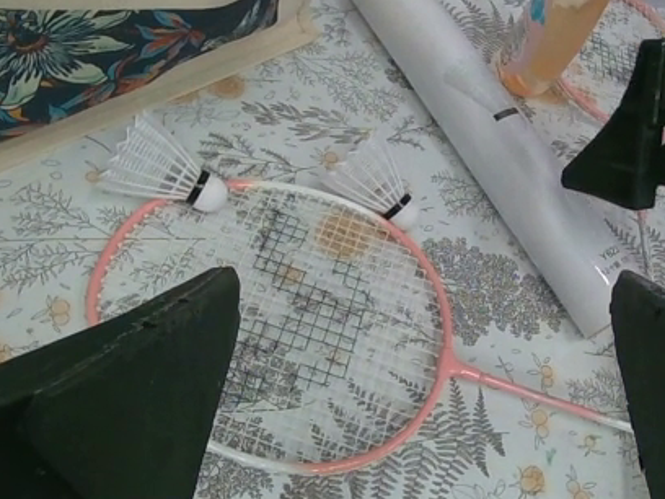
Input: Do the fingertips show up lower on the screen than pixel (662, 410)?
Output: No
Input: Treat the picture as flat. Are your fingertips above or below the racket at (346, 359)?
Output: Above
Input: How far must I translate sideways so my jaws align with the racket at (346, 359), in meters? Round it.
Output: Left: 0.06 m
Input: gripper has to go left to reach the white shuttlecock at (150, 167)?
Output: Yes
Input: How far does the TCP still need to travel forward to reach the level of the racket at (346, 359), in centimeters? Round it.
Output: 12 cm
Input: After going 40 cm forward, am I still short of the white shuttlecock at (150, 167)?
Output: No
